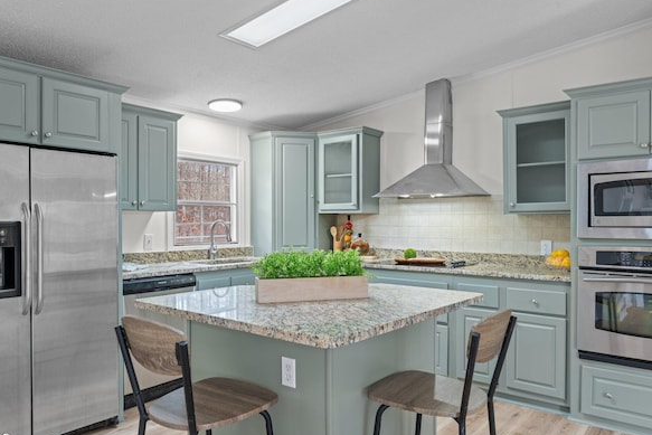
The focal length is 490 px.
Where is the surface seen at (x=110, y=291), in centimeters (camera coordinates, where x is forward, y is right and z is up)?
(303, -132, -45)

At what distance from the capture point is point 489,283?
357 centimetres

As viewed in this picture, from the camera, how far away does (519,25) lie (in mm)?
3452

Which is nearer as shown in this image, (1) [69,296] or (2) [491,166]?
(1) [69,296]

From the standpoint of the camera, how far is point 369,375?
1.97 meters

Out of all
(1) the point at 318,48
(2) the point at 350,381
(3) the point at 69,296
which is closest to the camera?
(2) the point at 350,381

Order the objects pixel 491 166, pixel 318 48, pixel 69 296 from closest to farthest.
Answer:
1. pixel 69 296
2. pixel 318 48
3. pixel 491 166

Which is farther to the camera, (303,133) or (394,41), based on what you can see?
(303,133)

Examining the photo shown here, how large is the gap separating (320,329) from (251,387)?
1.71ft

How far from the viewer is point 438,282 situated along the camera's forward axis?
3.79 meters

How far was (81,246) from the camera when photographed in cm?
289

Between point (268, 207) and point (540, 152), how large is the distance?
249 centimetres

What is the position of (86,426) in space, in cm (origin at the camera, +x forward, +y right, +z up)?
(296, -144, -125)

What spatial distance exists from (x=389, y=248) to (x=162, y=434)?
273 cm

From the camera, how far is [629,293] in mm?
2964

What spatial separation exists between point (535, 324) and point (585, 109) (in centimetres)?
147

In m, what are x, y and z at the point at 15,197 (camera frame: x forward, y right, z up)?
(2.62, -1.64, 0.11)

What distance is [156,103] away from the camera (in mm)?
4215

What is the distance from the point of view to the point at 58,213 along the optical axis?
2795mm

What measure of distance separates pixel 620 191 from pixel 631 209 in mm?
125

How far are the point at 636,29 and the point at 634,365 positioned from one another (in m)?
2.35

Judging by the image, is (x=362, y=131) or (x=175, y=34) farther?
(x=362, y=131)

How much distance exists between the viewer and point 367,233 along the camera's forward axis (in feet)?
16.8
